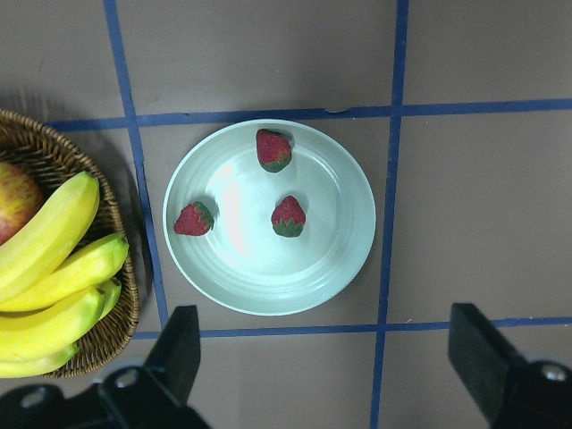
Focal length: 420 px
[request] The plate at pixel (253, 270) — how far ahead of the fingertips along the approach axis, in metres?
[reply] Approx. 0.254 metres
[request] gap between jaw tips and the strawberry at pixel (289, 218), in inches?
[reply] Approx. 8.6 inches
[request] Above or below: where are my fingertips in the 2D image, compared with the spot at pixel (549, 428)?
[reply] Above
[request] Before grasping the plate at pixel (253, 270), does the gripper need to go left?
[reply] Yes
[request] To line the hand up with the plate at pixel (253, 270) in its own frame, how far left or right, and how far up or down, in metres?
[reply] 0.058 metres to the left and 0.073 metres down
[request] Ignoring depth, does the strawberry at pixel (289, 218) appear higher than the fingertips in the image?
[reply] Yes
